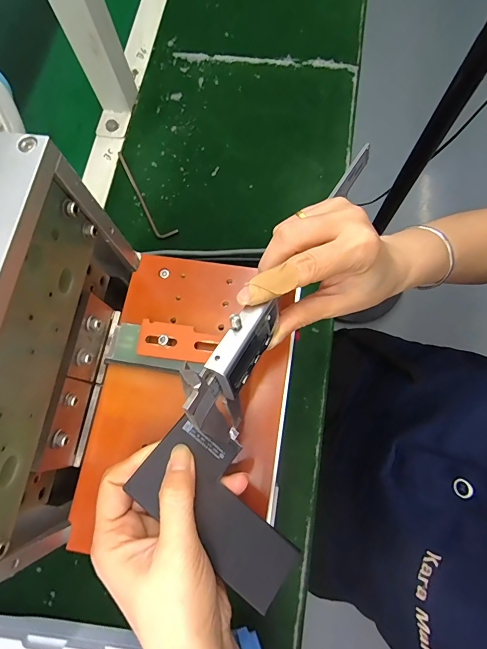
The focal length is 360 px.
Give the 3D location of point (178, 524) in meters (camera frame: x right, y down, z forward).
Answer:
(-0.035, 0.106, 0.192)

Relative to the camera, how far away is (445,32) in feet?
1.67

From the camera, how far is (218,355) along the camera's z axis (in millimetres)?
188

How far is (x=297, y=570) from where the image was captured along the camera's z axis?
0.34 metres

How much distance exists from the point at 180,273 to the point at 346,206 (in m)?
0.15

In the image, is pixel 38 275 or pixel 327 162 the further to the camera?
pixel 327 162

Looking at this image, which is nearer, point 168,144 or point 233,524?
point 233,524

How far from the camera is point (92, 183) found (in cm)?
46.4

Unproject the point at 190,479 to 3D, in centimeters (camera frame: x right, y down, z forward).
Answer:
(-3.1, 8.9, 20.6)

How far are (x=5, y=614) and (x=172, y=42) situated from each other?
0.72 meters

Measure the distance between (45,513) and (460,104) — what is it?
78.5cm

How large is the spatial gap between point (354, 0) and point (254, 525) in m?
0.70

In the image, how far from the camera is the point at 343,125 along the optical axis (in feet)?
1.54

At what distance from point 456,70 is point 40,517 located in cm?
75.8

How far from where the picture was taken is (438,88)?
0.59 m

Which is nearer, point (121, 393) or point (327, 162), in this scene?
point (121, 393)

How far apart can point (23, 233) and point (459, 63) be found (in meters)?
0.66

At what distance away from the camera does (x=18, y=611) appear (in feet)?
1.14

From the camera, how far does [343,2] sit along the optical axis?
52.4 centimetres

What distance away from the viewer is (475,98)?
1.735 feet

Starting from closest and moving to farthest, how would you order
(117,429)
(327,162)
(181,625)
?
1. (181,625)
2. (117,429)
3. (327,162)

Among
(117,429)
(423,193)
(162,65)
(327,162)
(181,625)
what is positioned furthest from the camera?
(423,193)

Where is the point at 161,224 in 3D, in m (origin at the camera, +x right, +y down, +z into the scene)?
(-0.101, -0.123, 0.445)
